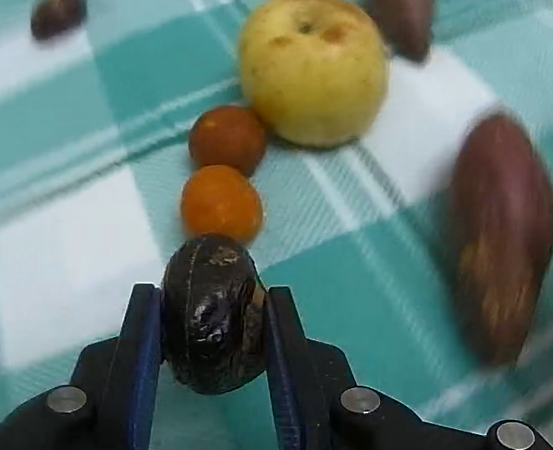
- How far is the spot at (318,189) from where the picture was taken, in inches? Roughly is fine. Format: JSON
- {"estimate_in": 8}
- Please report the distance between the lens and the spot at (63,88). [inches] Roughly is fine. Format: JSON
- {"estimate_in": 11}
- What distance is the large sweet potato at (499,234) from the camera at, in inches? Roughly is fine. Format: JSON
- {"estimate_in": 6}
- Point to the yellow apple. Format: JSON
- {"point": [313, 67]}
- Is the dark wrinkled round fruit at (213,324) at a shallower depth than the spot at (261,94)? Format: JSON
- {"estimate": true}
